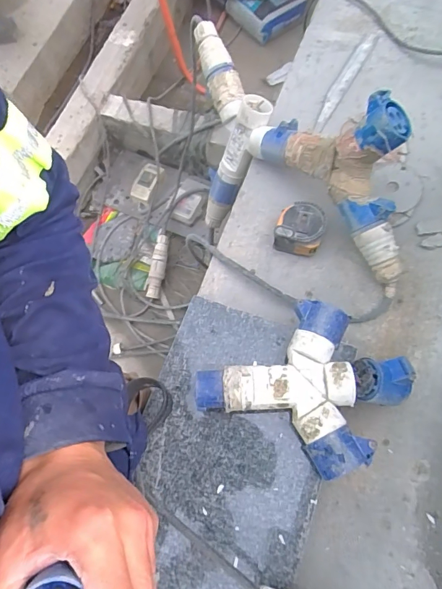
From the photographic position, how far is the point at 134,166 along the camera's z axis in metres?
1.43

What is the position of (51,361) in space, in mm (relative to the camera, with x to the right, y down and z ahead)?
(-117, 46, 278)

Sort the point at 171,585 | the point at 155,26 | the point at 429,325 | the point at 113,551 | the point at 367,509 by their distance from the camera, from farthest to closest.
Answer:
the point at 155,26, the point at 429,325, the point at 367,509, the point at 171,585, the point at 113,551

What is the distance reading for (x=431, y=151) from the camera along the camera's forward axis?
610 mm

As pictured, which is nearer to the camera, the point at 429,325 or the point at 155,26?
the point at 429,325

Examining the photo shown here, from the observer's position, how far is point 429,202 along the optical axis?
58.0 cm

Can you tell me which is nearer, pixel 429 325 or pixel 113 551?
pixel 113 551

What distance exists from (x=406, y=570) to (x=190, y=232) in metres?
1.09

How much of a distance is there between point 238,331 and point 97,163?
1.17 metres

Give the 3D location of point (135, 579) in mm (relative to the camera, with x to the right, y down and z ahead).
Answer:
(-44, 149, 210)

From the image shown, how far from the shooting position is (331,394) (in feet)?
1.41

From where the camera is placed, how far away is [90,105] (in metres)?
1.35

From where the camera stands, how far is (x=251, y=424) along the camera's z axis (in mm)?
469

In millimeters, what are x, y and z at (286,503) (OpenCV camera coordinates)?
(71, 227, 437)

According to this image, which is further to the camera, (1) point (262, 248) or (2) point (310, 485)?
(1) point (262, 248)

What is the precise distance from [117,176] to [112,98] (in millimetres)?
253

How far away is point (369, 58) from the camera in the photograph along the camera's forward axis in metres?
0.68

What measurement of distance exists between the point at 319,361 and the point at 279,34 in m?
1.46

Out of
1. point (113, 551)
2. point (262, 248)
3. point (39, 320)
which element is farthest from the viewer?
point (262, 248)

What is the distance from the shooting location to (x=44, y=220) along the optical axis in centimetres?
31.2

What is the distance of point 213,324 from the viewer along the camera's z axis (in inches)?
20.29

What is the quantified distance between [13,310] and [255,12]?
4.936ft

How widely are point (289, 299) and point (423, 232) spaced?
0.21 m
